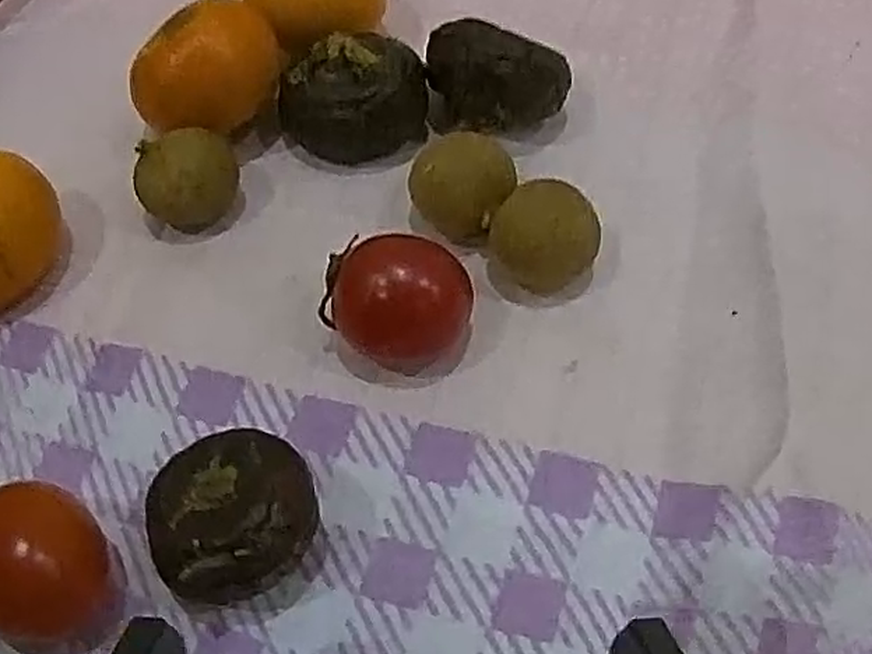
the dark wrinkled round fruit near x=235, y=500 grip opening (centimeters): 3.2
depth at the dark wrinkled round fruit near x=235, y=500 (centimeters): 14.9
